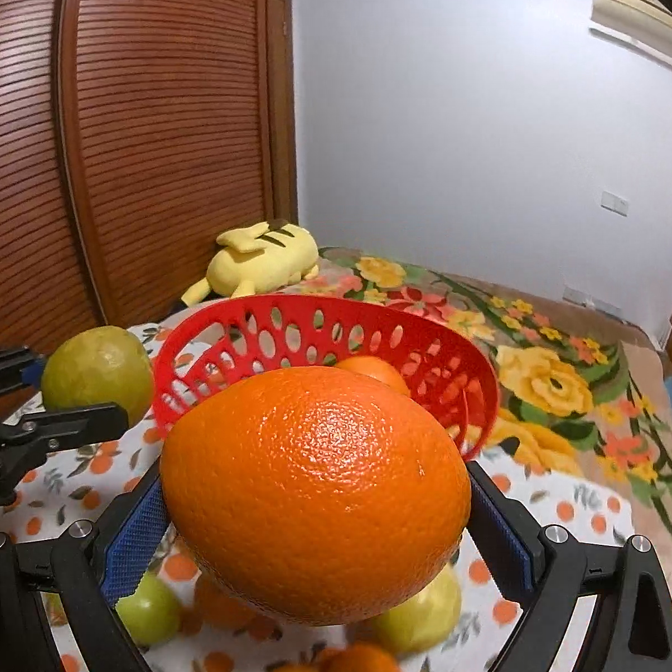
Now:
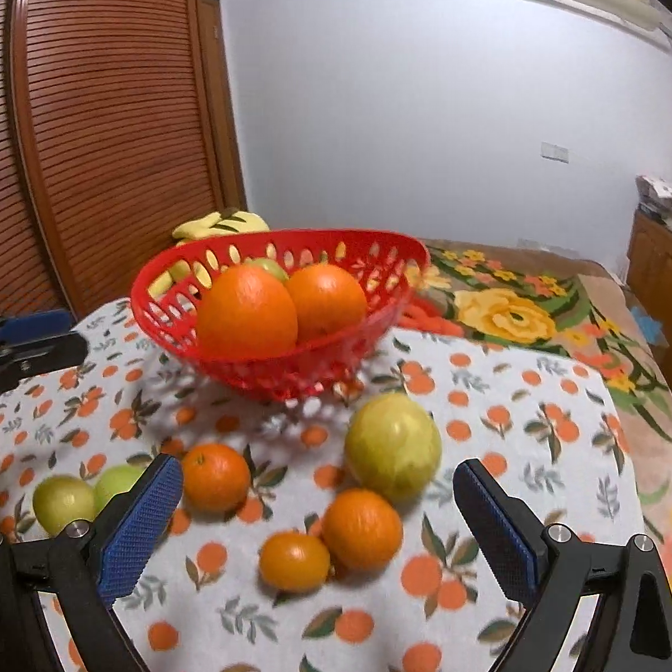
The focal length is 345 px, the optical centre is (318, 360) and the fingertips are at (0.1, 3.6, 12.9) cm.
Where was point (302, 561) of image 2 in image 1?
out of view
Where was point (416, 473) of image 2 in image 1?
[430, 642]
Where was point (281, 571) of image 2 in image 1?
out of view
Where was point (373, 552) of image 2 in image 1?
out of view
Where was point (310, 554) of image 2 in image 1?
out of view
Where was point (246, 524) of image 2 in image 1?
[255, 641]
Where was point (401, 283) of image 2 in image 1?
[459, 402]
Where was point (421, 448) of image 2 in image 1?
[442, 622]
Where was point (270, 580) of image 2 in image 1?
out of view
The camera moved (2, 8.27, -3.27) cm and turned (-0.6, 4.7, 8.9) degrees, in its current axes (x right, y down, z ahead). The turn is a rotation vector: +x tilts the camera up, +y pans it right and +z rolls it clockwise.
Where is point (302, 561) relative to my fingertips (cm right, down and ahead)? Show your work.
Match in image 1: out of view, so can't triangulate
Estimated depth: about 15.4 cm
Right of the camera: about -0.8 cm
Down from the camera: about 10.2 cm
From the fingertips = (right, down, depth) - fingertips = (-0.8, 10.2, 15.4) - (0.1, 3.6, 12.9) = (-0.9, 6.6, 2.5) cm
Between the fingers? no
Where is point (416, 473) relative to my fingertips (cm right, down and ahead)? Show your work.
Match in image 1: (430, 642)
Lens distortion: too large to triangulate
Estimated depth: about 17.4 cm
Right of the camera: about 5.3 cm
Down from the camera: about 6.1 cm
From the fingertips = (right, down, depth) - fingertips = (5.3, 6.1, 17.4) - (0.1, 3.6, 12.9) = (5.2, 2.5, 4.5) cm
Between the fingers? no
